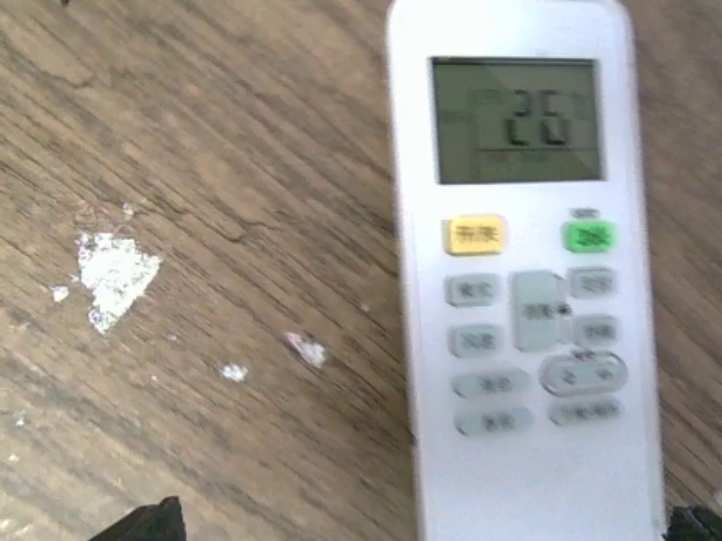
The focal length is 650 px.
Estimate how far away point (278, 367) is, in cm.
14.3
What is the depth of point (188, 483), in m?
0.139
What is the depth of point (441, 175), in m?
0.135
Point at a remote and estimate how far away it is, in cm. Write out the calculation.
Location: (511, 80)
Opposite edges: (402, 304), (650, 289)
Span in the image = √((650 - 402)² + (304 - 289)²) = 248 px
Real span ≈ 5.5 cm
Depth = focal length × real span / span in the image = 650 × 5.5 / 248 = 14.4 cm
